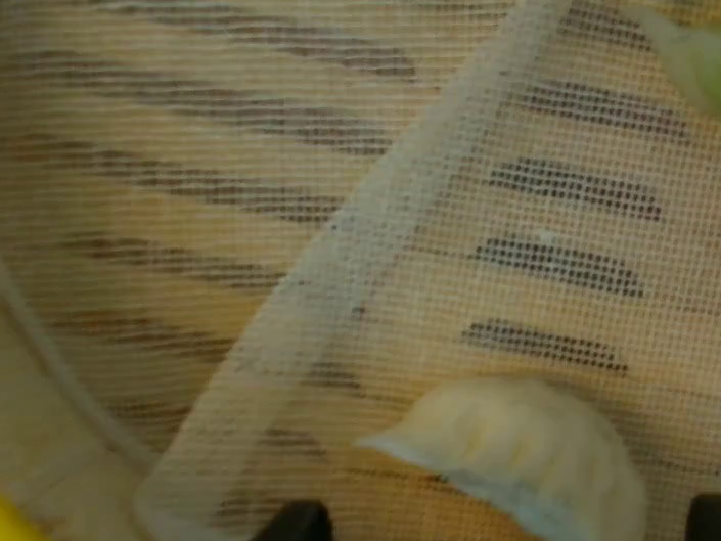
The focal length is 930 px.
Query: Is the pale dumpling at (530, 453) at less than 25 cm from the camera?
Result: Yes
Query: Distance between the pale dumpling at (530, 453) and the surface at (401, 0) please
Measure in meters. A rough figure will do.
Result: approx 0.08 m
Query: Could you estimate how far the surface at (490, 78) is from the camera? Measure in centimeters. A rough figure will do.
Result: About 16 cm.
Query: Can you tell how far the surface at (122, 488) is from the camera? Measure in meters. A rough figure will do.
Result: Its depth is about 0.16 m.
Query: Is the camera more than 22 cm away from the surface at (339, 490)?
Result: No
